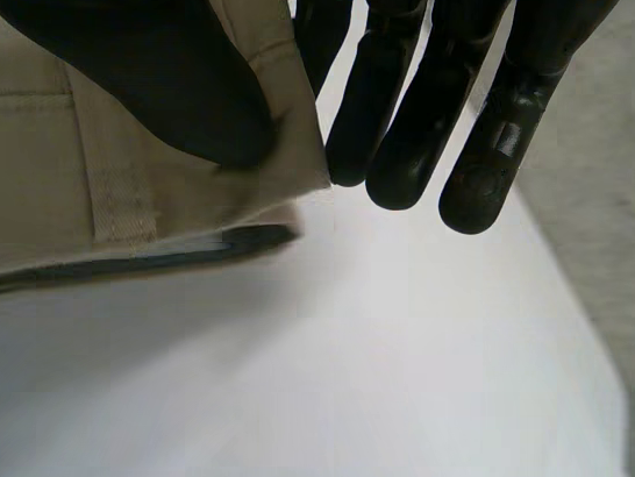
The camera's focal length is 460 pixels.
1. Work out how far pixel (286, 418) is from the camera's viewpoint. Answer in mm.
186 millimeters
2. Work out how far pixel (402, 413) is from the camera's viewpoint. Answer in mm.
231 millimeters
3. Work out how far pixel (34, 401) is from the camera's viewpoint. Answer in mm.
134 millimeters
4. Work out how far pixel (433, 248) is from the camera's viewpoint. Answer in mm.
300 millimeters
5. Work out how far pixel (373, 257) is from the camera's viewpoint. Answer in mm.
257 millimeters
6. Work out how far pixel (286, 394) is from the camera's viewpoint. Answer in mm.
189 millimeters
